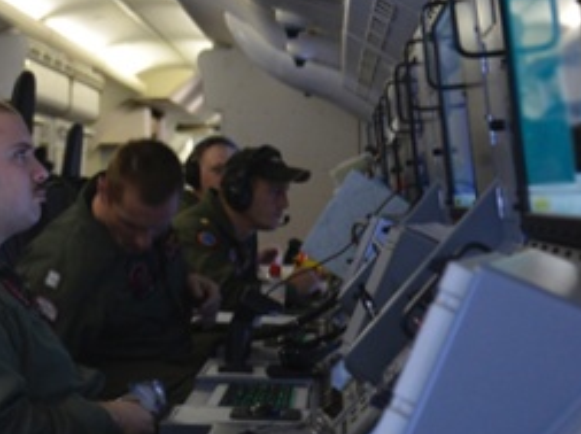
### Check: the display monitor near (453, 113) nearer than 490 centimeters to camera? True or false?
True

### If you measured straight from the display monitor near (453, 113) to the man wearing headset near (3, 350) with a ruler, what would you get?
It comes to 94 centimeters.

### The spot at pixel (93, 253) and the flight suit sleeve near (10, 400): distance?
It's about 109 centimeters.

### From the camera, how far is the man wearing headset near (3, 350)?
I'd estimate 270 centimeters.

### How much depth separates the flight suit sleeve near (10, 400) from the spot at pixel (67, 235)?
It's 109 centimeters farther away.

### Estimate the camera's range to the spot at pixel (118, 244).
Depth: 376 centimeters.

